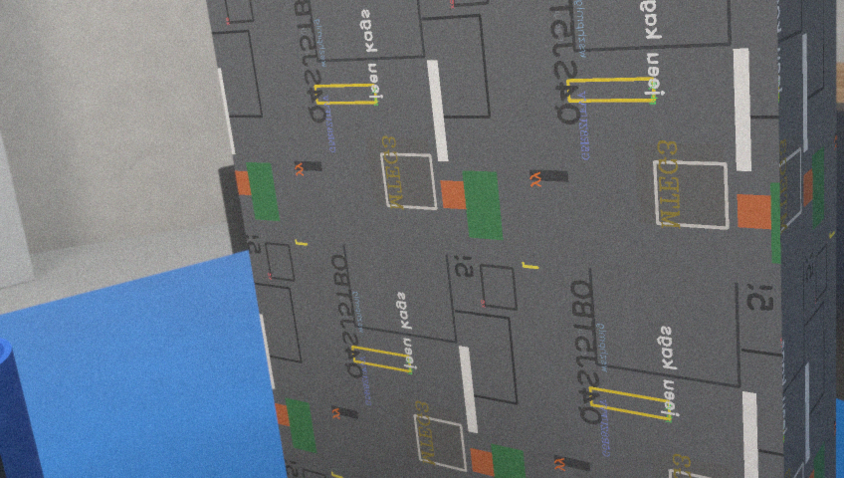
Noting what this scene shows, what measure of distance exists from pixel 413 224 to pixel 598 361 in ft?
0.235

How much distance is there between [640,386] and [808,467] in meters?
0.055

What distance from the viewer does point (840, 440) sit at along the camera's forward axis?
0.474 meters

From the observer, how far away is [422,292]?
0.321 metres

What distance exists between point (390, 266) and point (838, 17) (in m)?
4.233

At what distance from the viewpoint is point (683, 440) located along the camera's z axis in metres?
0.281

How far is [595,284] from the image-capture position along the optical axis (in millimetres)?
283

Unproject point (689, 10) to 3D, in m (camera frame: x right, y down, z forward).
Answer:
(0.065, -0.056, 0.245)

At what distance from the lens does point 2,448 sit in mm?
410

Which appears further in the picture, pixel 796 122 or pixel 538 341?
pixel 538 341

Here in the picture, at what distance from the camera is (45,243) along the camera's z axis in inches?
143.28

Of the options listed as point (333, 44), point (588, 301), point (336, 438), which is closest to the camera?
point (588, 301)

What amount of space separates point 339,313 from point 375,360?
0.021m

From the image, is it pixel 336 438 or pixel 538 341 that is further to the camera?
pixel 336 438

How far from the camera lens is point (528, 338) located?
302 mm

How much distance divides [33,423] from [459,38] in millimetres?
431

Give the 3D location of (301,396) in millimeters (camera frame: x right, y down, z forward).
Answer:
(-45, 58, 370)

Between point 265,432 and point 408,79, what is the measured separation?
307mm

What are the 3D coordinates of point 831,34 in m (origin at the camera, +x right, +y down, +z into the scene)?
(0.112, -0.056, 0.274)

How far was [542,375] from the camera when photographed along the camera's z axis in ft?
0.994

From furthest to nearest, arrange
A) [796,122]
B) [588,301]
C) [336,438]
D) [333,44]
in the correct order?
[336,438], [333,44], [588,301], [796,122]

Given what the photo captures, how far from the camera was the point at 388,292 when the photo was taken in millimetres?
329

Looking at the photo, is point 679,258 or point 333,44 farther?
point 333,44
